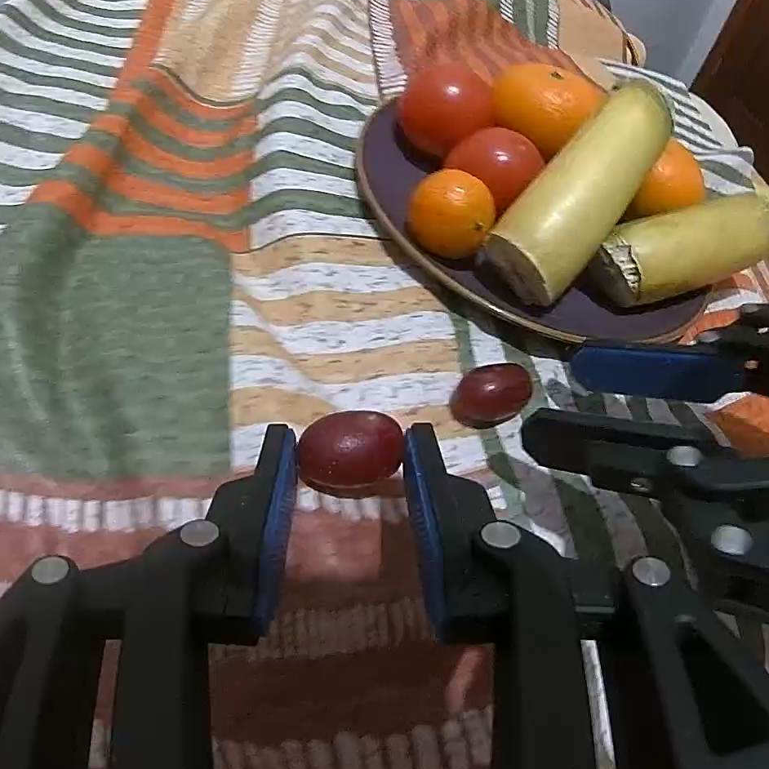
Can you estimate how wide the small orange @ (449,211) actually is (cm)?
3.1 centimeters, roughly.
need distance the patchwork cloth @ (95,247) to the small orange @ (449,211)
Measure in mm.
Best guess: 133 millimeters.
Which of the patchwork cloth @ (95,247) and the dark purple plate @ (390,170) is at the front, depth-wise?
The patchwork cloth is closer to the camera.
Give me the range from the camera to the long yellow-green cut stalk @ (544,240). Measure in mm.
Looks like 164 millimeters.
